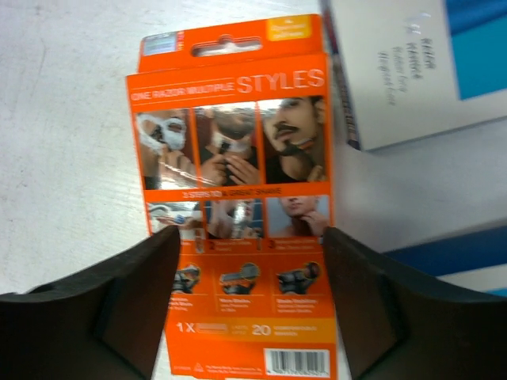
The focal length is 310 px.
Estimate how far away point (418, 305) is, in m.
0.060
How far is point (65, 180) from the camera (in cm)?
19.8
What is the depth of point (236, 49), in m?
0.157
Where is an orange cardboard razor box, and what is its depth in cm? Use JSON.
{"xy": [230, 99], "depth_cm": 14.4}
